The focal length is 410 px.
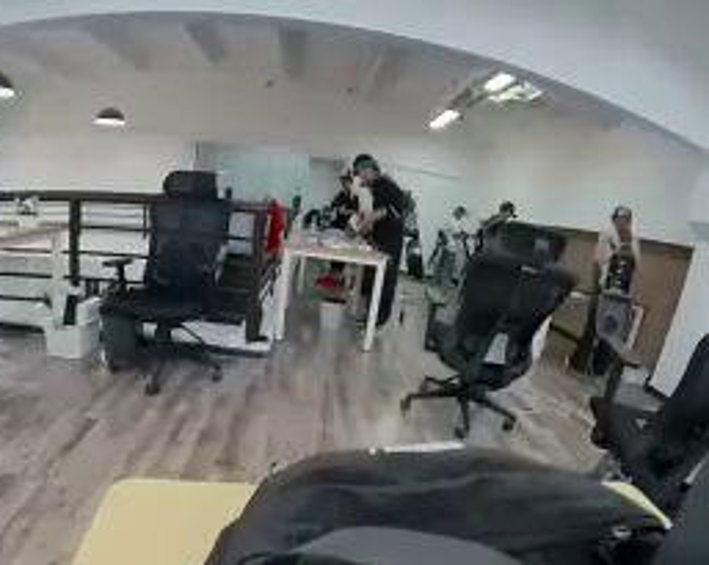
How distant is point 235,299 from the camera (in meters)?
2.87

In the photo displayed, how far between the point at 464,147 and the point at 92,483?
19.685 ft

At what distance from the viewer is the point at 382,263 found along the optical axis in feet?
10.56

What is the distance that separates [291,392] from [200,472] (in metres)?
0.89

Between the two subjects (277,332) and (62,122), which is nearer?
(277,332)

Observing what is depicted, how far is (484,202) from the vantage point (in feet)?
20.12

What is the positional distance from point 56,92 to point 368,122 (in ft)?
13.94

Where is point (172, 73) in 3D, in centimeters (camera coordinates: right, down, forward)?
(-234.2, -286.9, 525.5)

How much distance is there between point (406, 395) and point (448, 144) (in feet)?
15.04

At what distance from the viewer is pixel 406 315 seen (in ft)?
15.58

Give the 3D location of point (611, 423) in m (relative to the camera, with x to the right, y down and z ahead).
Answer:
(0.992, 0.494, 1.385)

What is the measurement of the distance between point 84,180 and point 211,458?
5232 mm

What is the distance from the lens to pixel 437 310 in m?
2.30

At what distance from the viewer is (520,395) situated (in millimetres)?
2870

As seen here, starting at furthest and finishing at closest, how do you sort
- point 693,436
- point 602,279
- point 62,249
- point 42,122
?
point 42,122, point 602,279, point 62,249, point 693,436

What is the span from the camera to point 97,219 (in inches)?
106.90

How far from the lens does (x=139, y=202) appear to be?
2561mm

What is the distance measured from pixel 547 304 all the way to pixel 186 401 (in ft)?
6.07

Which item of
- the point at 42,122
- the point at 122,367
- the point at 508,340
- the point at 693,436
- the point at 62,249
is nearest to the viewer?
the point at 693,436

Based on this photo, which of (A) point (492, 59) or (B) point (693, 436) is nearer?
(B) point (693, 436)

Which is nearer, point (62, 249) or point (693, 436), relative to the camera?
point (693, 436)

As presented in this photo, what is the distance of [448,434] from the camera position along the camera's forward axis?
2.09m

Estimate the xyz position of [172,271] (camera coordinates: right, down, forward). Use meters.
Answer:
(-1.050, -0.093, 2.342)
